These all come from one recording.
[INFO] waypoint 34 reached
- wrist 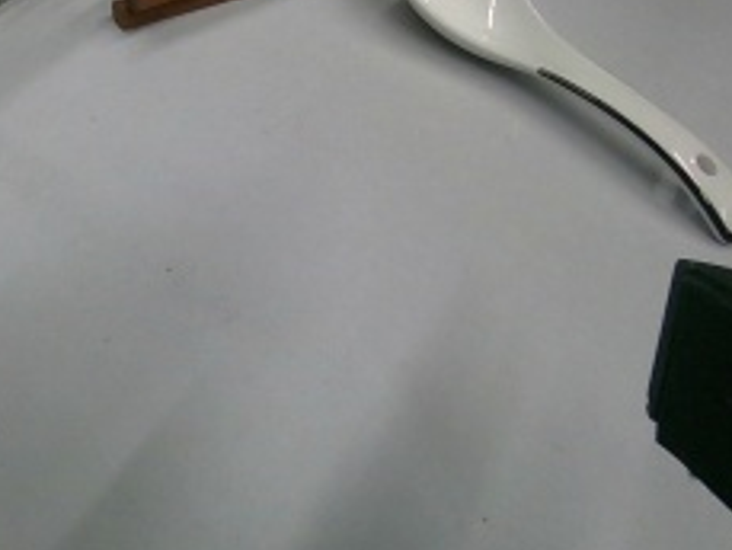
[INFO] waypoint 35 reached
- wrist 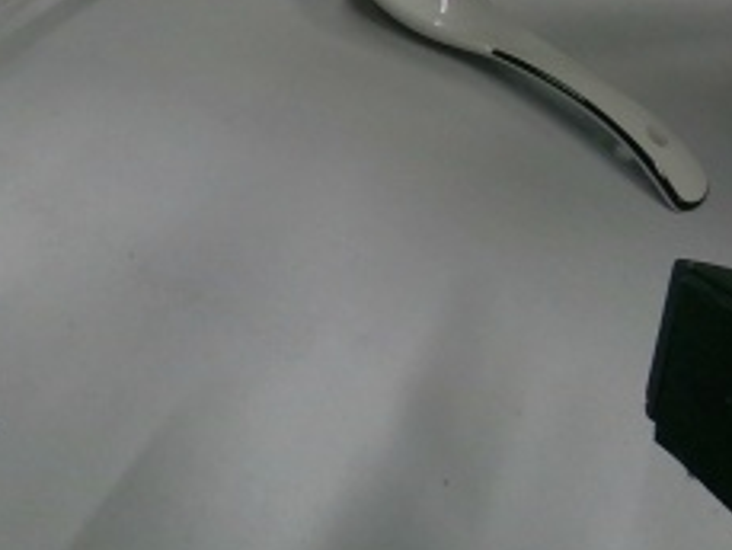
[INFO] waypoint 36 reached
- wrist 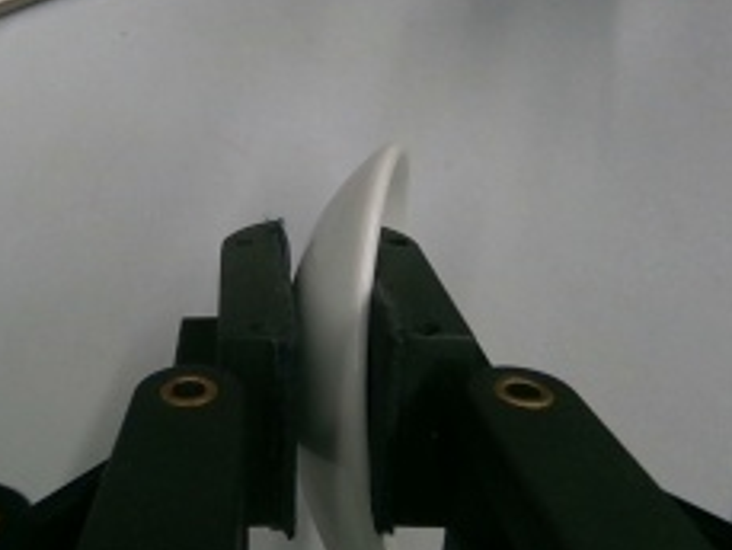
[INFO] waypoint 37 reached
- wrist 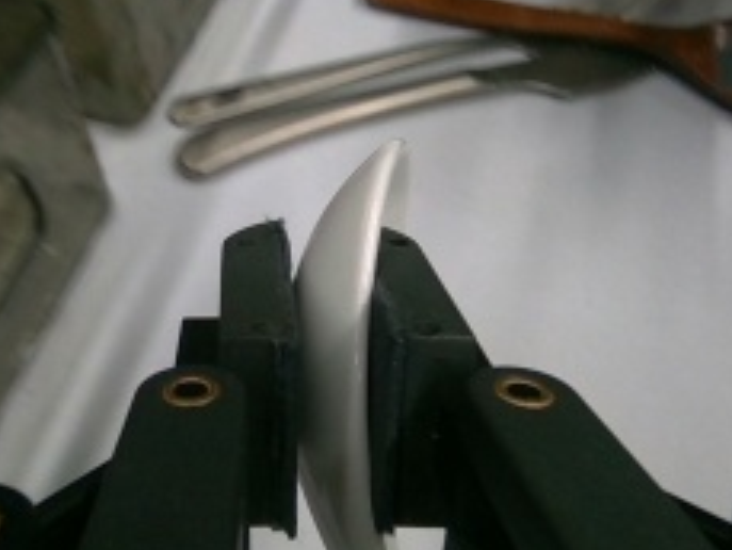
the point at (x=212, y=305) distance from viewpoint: 20.1 cm
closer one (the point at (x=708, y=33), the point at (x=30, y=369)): the point at (x=30, y=369)
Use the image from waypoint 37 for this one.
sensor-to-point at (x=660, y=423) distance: 20.0 cm
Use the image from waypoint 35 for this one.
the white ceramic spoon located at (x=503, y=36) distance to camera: 21.5 cm
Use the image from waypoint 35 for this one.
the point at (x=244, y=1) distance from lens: 21.6 cm
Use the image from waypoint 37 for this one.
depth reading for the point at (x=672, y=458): 19.6 cm
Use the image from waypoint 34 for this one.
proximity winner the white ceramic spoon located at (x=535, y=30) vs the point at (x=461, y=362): the point at (x=461, y=362)
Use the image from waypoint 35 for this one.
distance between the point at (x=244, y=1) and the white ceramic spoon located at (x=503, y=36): 8.1 cm
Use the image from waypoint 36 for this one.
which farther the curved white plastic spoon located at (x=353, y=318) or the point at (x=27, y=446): the point at (x=27, y=446)
